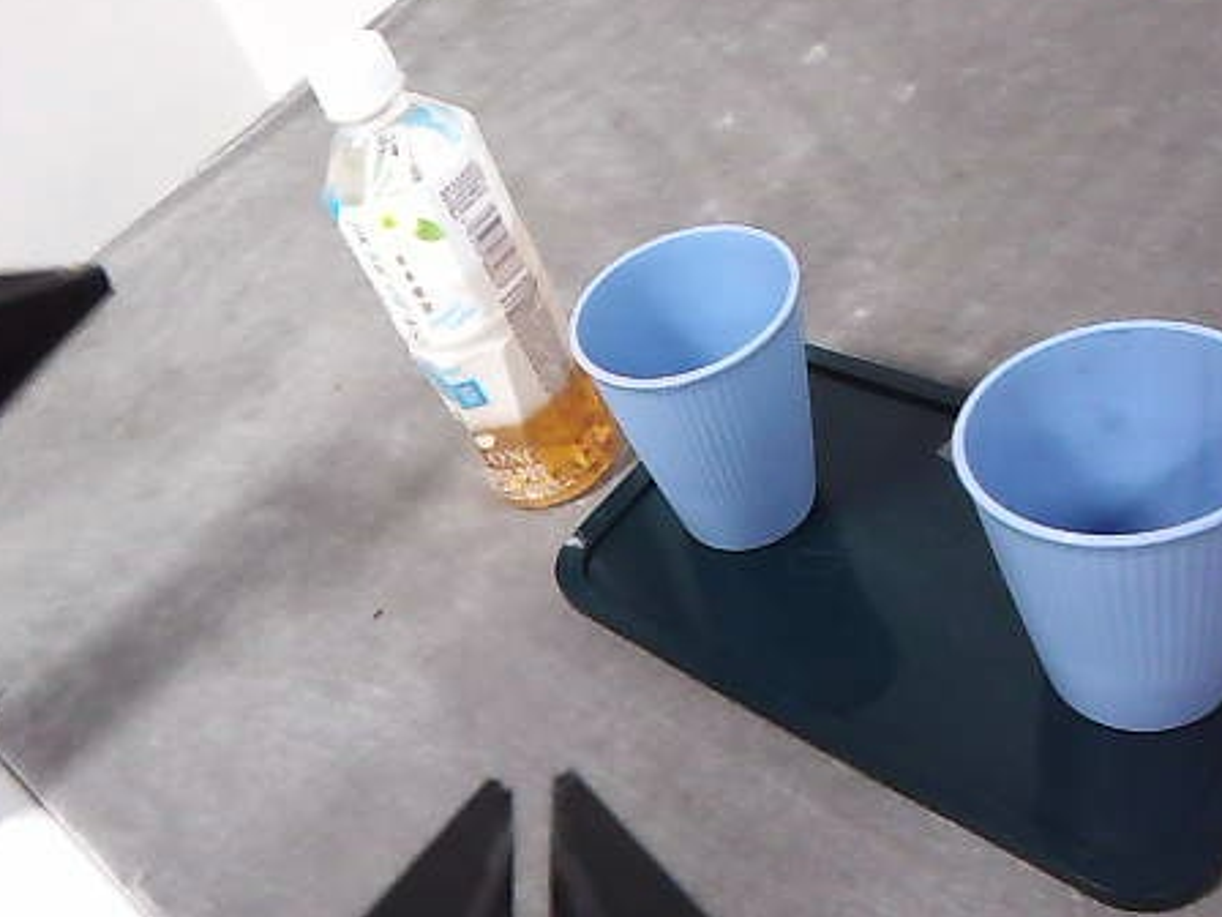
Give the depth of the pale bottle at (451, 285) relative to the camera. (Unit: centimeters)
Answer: The depth is 47.9 centimeters.
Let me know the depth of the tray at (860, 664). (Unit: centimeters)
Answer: 43.5 centimeters or so.
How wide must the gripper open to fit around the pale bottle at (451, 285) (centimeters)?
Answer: Probably around 6.6 centimeters.
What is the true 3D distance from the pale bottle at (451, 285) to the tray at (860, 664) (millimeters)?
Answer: Roughly 210 millimeters.
